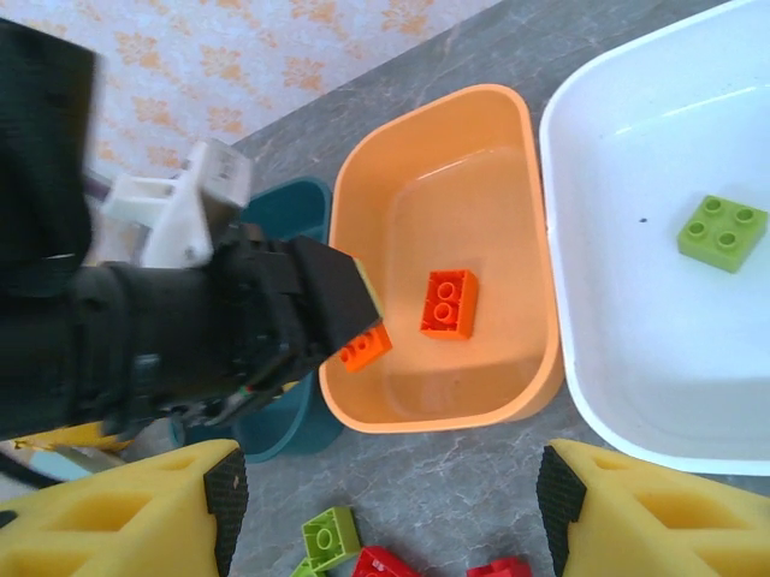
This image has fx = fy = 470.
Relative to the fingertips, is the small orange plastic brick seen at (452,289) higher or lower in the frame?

higher

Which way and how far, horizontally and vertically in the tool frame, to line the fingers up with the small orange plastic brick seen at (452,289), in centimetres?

4.6 to the right; 8.2 down

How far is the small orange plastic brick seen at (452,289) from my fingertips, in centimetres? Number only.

25.8

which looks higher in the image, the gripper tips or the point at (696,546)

the gripper tips

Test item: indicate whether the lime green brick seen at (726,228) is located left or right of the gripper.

right

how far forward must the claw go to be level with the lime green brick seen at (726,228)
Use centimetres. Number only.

17.7

